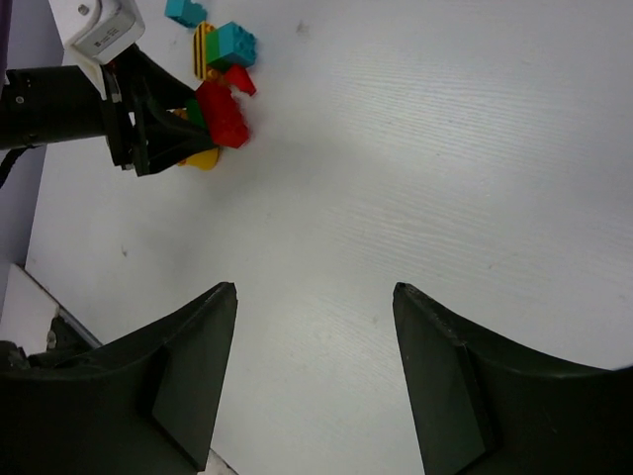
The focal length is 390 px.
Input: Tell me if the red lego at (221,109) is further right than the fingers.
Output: No
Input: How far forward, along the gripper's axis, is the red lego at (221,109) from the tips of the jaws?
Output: Approximately 25.9 cm
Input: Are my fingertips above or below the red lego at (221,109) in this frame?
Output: Below
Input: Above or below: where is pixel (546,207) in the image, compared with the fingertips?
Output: Above
